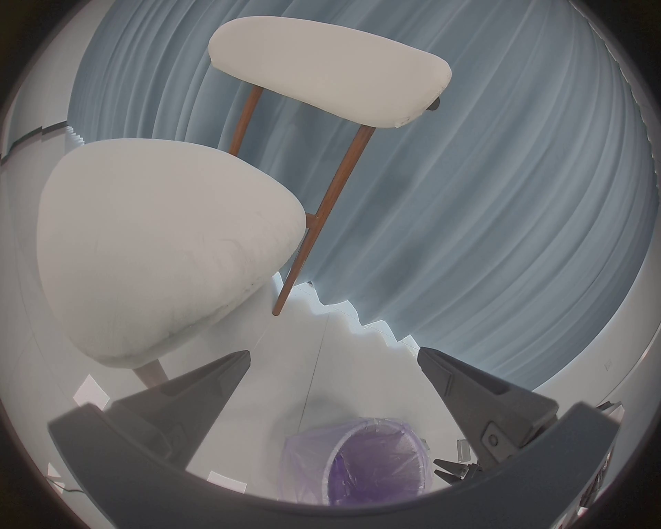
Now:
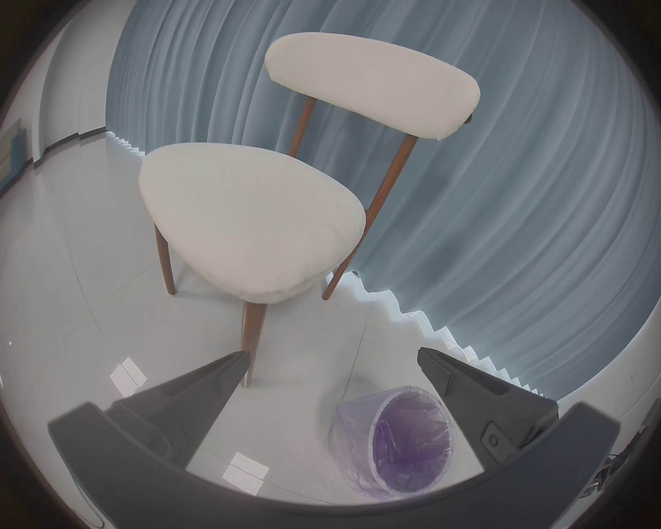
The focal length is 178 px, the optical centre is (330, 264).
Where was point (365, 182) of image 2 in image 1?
[316, 183]
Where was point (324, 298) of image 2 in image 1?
[274, 313]
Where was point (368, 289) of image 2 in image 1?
[324, 301]
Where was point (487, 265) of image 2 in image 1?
[450, 271]
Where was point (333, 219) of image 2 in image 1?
[242, 230]
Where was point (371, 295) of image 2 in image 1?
[328, 307]
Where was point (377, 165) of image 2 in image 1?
[330, 164]
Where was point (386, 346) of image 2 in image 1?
[346, 363]
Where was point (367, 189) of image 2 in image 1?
[317, 191]
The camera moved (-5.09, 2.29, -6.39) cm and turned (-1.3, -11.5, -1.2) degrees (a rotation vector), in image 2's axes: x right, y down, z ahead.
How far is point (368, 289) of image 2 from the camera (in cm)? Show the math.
Same point in image 1: (324, 301)
Lens distortion: small
With the camera's turn undone = (324, 301) rotated by (1.3, 11.5, 1.2) degrees = (359, 297)
Disparity in x = 359 - 368 = -9 px, too small to triangulate
Estimated depth ≈ 76.3 cm
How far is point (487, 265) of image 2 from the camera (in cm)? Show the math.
Same point in image 1: (450, 271)
Lens distortion: too large to triangulate
Estimated depth ≈ 56.5 cm
